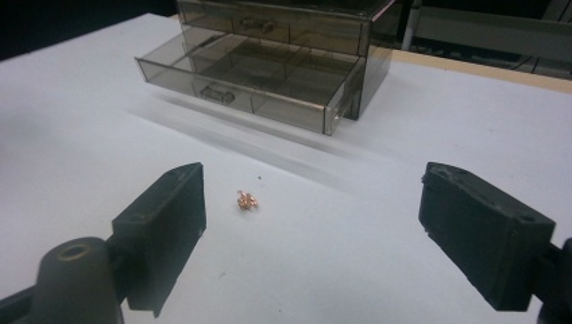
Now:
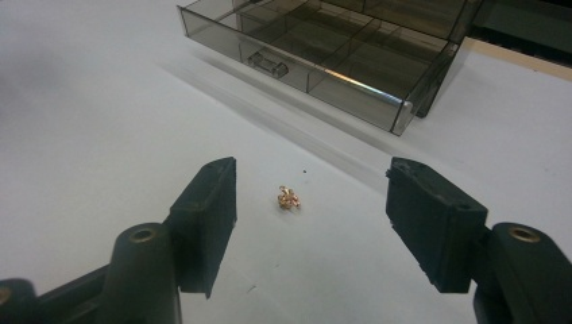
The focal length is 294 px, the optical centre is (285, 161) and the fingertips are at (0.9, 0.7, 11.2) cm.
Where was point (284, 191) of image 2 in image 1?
[242, 194]
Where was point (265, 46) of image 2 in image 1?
[212, 81]
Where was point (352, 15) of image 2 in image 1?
[288, 45]
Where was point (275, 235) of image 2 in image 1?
[238, 231]
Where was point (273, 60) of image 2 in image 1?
[220, 90]
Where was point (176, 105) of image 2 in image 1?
[143, 141]
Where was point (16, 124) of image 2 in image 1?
out of view
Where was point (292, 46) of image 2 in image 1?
[239, 77]
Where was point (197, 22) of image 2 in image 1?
[154, 69]
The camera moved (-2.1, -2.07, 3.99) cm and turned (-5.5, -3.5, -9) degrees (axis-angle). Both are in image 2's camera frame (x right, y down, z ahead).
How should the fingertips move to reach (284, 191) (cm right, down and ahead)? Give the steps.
In image 1: (242, 194)
Lens distortion: small
With the camera's turn undone = (242, 194) rotated by (5.5, 3.5, 9) degrees = (258, 160)
Shift in y = 160 - 191 = -31 px
Pixels from centre = 160 - 161 = -1 px
Depth = (focal length * move down - pixels from centre * move ahead) / shift = (294 * (-2.07) - (-1) * 3.99) / (-31) = (-608.58 - (-3.99)) / (-31) = -604.59 / (-31) = 19.5 cm
Right of the camera = (x - centre x) * depth / focal length = (284 - 285) * 19.5 / 294 = -0.1 cm
Down from the camera = (y - centre y) * depth / focal length = (191 - 161) * 19.5 / 294 = 2.0 cm
From the fingertips = (right, down, depth) - fingertips = (-0.1, 2.0, 19.5) - (0.9, 0.7, 11.2) = (-1.0, 1.3, 8.3) cm
Between the fingers? no
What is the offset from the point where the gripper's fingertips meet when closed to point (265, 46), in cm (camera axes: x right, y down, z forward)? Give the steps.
In image 1: (212, 81)
Lens distortion: small
With the camera's turn undone = (212, 81) rotated by (5.5, 3.5, 9) degrees = (245, 42)
Shift in x = 245 - 265 = -20 px
Pixels from centre = 245 - 285 = -40 px
Depth = (focal length * move right - pixels from centre * move ahead) / shift = (294 * (-2.1) - (-40) * 3.99) / (-20) = (-617.4 - (-159.6)) / (-20) = -457.8 / (-20) = 22.9 cm
Right of the camera = (x - centre x) * depth / focal length = (265 - 285) * 22.9 / 294 = -1.6 cm
Down from the camera = (y - centre y) * depth / focal length = (46 - 161) * 22.9 / 294 = -9.0 cm
From the fingertips = (right, down, depth) - fingertips = (-1.6, -9.0, 22.9) - (0.9, 0.7, 11.2) = (-2.5, -9.7, 11.7) cm
Between the fingers? no
